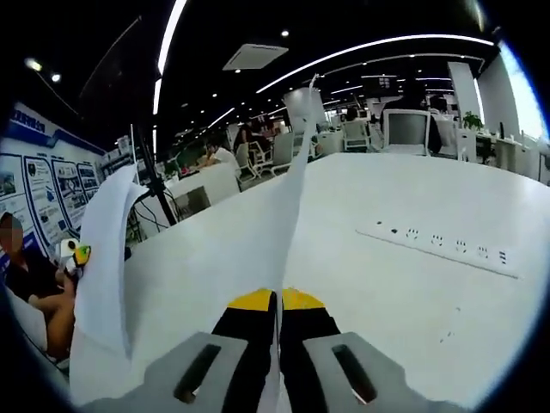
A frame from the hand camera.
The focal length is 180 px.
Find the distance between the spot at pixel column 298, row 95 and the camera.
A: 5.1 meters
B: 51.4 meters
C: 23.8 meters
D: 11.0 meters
A
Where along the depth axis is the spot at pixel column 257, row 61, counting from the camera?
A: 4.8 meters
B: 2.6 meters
B
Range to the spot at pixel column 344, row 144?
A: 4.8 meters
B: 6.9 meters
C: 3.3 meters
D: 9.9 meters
C
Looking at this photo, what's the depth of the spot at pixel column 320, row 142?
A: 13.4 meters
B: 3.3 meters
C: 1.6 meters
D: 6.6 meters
B
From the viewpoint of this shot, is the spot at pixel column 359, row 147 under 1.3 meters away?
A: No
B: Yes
A
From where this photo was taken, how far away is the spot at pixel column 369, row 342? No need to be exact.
0.1 meters.
